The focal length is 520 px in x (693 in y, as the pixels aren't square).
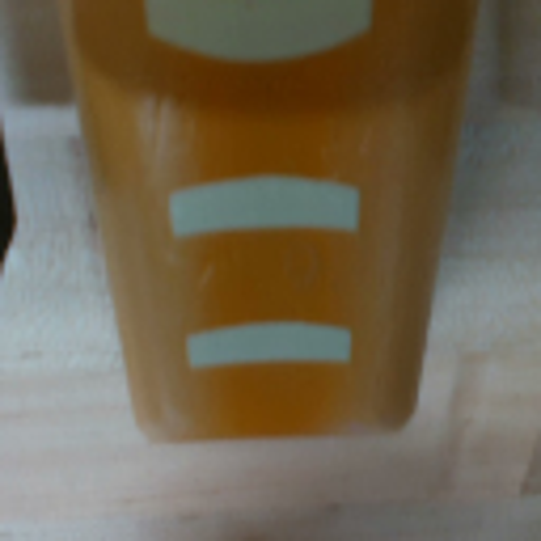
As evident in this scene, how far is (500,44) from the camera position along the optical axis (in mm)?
74

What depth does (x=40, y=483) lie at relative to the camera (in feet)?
0.361

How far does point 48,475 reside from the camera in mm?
109

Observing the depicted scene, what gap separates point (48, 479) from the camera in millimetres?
110
